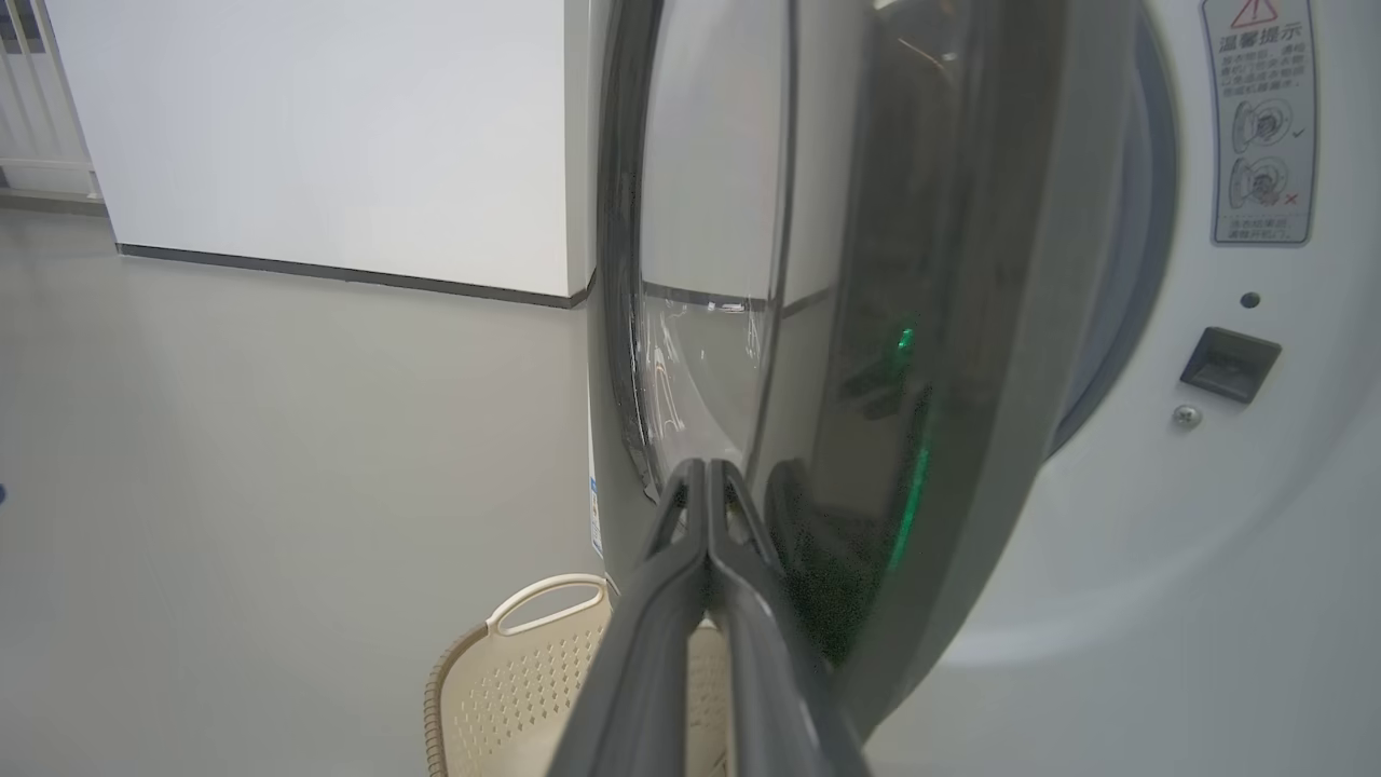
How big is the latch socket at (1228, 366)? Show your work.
True size ~ 1.9 cm
Opposite edges: (1218, 395), (1241, 333)
Size in pixels = sqrt((1241 - 1218)**2 + (395 - 333)**2) = 66 px
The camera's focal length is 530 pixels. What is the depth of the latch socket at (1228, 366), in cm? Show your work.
Distance from the camera = focal length * true size / size in pixels = 530 * 1.9 / 66 = 15.3 cm
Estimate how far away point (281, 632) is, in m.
0.518
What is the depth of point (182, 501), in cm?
67.2
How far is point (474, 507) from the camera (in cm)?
72.0
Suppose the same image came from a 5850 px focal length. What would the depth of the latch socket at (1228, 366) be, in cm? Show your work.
Distance from the camera = focal length * true size / size in pixels = 5850 * 1.9 / 66 = 168.4 cm
